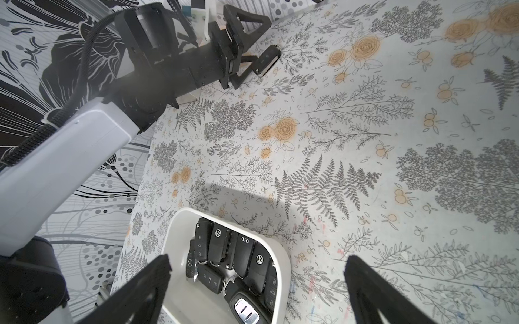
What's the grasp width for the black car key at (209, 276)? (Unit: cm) Approx. 4 centimetres
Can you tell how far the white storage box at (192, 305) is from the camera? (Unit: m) Approx. 0.34 metres
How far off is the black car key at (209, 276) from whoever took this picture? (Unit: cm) Approx. 34 centimetres
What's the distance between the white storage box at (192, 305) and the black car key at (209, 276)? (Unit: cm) Approx. 6 centimetres
